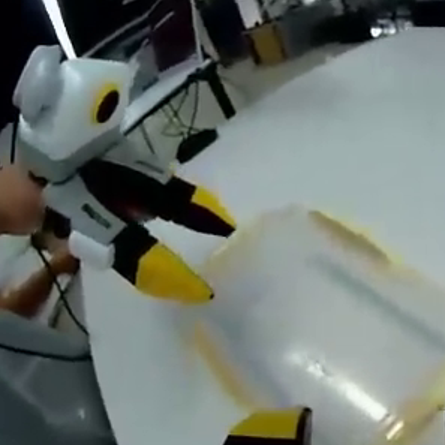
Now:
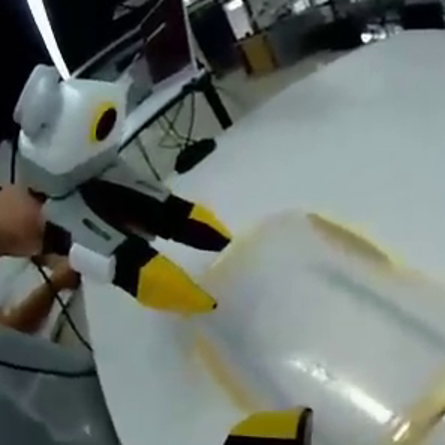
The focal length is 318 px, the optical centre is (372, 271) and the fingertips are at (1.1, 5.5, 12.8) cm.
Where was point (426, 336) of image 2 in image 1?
[423, 335]
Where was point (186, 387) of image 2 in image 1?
[183, 376]
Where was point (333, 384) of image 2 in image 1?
[329, 380]
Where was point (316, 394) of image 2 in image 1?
[315, 392]
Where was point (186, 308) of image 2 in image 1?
[185, 297]
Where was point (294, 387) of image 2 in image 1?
[293, 384]
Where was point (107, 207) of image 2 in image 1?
[107, 190]
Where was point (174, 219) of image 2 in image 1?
[176, 202]
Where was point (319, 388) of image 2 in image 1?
[317, 385]
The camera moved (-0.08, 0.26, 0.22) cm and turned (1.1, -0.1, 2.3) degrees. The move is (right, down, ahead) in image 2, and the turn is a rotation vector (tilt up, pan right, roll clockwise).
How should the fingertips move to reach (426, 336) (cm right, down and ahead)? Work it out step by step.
In image 1: (423, 335)
Lens distortion: small
With the camera's turn undone = (423, 335) rotated by (-1.1, 0.1, -2.3) degrees = (426, 339)
Shift in y = 339 - 336 = 3 px, too small to triangulate
Depth ≈ 19.5 cm
Right of the camera = (x - centre x) × depth / focal length = (426 - 372) × 19.5 / 318 = 3.3 cm
Down from the camera = (y - centre y) × depth / focal length = (336 - 271) × 19.5 / 318 = 4.0 cm
From the fingertips = (right, down, depth) - fingertips = (3.3, 4.0, 19.5) - (1.1, 5.5, 12.8) = (2.2, -1.5, 6.7) cm
Between the fingers? no
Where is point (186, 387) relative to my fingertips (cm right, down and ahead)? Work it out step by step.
In image 1: (183, 376)
Lens distortion: too large to triangulate
Depth ≈ 23.4 cm
Right of the camera ≈ -16.5 cm
Down from the camera ≈ 10.3 cm
From the fingertips = (right, down, depth) - fingertips = (-16.5, 10.3, 23.4) - (1.1, 5.5, 12.8) = (-17.6, 4.8, 10.6) cm
Between the fingers? no
